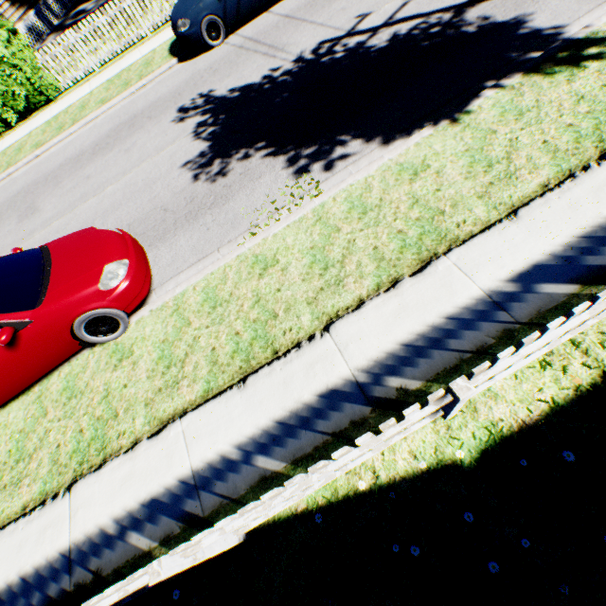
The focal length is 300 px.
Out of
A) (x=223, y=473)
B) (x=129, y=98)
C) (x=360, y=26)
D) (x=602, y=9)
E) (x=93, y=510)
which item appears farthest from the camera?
(x=129, y=98)

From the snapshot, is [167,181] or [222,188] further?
[167,181]

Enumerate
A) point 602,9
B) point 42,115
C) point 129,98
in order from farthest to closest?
point 42,115 > point 129,98 > point 602,9

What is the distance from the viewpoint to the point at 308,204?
16.3 feet

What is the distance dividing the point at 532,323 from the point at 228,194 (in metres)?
5.28

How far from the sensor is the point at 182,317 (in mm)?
4730

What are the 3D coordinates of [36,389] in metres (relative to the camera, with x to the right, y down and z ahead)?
(-4.43, 1.44, 5.03)

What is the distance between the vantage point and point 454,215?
4.04 m

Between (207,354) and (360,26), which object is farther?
(360,26)

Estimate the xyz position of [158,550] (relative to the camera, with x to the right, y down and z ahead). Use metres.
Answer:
(-1.59, 2.72, 3.33)

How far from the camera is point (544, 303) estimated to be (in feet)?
10.6

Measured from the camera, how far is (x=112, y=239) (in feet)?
16.2

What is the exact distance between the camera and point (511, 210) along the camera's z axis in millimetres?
3814

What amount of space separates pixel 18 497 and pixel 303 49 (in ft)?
34.2

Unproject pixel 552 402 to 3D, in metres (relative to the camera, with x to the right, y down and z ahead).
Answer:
(2.39, 0.96, 2.90)

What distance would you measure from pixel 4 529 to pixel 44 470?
2.59 feet

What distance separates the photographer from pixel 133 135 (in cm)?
842

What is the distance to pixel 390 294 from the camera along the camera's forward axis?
383 centimetres

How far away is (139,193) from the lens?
6957 mm

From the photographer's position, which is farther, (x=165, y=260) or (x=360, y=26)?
(x=360, y=26)

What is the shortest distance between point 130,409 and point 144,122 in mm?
8161

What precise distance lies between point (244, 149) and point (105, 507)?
21.3ft

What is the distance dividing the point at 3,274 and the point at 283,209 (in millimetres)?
4386
